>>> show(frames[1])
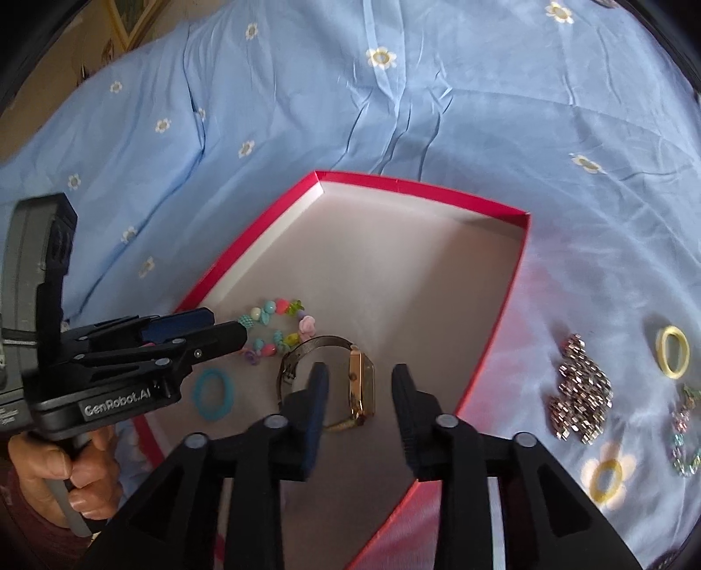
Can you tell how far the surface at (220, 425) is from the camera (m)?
0.151
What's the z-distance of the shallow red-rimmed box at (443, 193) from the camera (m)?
0.193
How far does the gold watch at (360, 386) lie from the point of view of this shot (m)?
0.128
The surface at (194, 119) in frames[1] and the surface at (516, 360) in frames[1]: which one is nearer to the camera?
surface at (516, 360) in frames[1]
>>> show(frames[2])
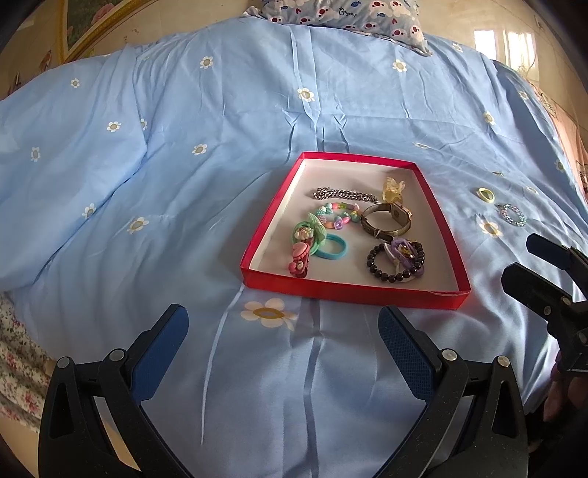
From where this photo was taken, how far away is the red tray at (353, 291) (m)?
0.172
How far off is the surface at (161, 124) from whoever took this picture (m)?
0.592
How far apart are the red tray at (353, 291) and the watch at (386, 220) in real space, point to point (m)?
0.138
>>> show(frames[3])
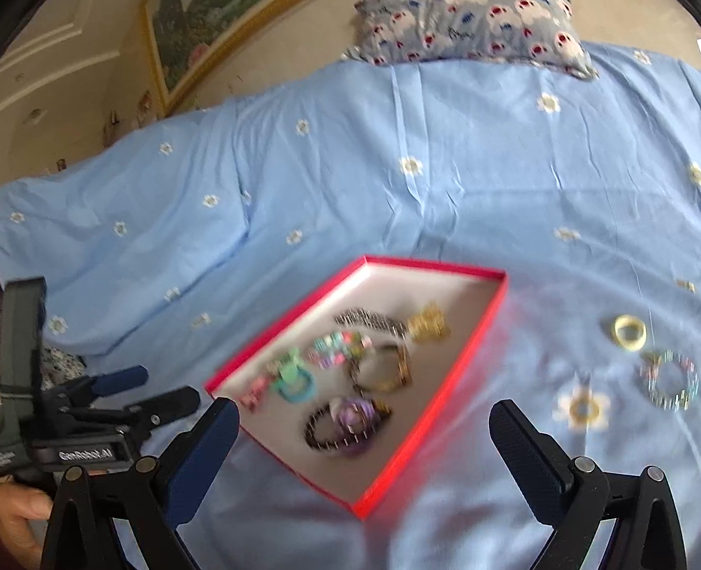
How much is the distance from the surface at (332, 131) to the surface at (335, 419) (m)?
0.638
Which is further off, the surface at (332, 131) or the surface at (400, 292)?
surface at (332, 131)
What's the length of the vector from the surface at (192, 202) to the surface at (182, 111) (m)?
1.000
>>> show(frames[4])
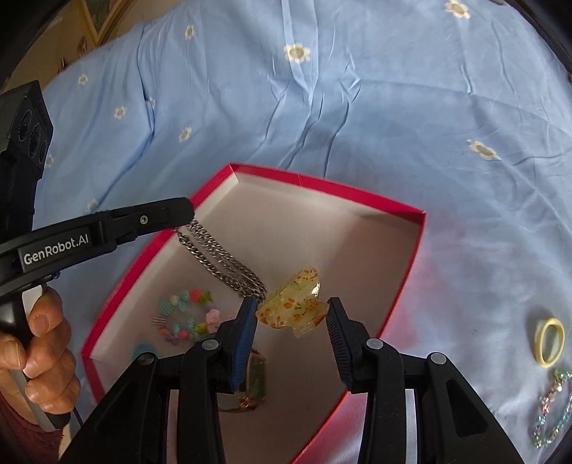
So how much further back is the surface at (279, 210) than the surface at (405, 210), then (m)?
0.062
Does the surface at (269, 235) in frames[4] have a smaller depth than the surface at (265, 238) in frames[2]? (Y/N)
Y
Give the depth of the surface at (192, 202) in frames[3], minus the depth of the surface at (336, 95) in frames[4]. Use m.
0.507
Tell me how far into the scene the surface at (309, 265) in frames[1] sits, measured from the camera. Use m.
0.214
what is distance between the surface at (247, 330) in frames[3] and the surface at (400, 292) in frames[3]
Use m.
0.207
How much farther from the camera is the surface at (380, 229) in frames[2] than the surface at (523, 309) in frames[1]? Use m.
0.106
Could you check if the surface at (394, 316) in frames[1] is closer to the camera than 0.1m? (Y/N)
N
